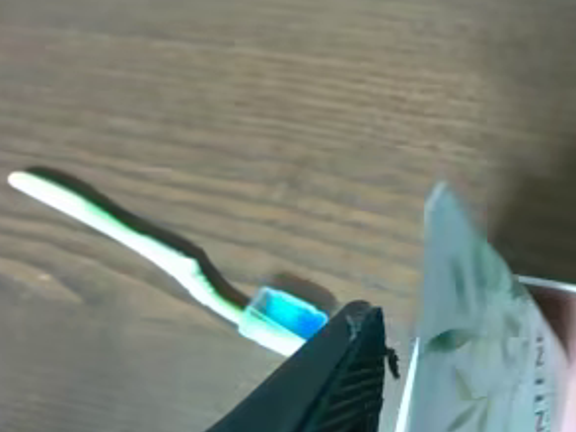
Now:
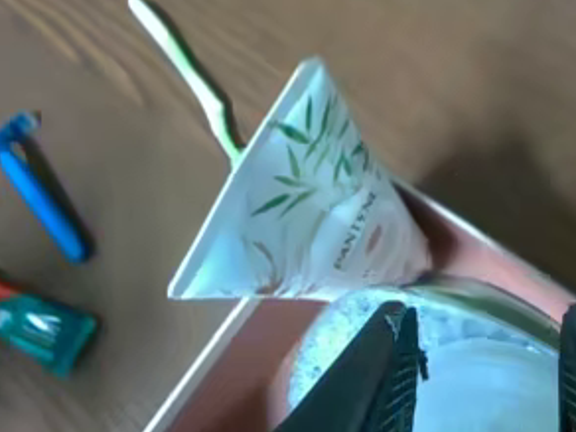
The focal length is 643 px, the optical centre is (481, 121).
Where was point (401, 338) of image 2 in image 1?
on the gripper
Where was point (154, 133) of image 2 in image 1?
[118, 331]
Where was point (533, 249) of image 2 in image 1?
out of view
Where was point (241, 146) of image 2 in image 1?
[245, 304]
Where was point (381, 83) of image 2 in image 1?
[382, 148]
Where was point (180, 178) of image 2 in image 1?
[178, 375]
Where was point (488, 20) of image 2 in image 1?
[475, 20]
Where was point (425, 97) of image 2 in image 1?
[443, 142]
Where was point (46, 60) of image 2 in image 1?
out of view
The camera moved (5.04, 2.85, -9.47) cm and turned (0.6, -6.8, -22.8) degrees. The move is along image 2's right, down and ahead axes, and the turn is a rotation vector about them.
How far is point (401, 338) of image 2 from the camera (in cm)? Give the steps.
In image 1: it moves with the camera, so can't triangulate
Estimated depth ≈ 9.3 cm
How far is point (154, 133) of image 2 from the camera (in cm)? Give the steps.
In image 1: (118, 331)
Lens distortion: small
With the camera's turn undone = (118, 331) rotated by (-0.6, 6.8, 22.8) degrees = (161, 192)
Disparity in y = 192 − 133 = 59 px
Pixels from centre = 192 − 121 = 71 px
Depth = (focal length × move down − pixels from centre × move ahead) ÷ disparity = (643 × 2.85 − 71 × (-9.47)) ÷ 59 = (1832.55 − (-672.37)) ÷ 59 = 2504.92 ÷ 59 = 42.5 cm
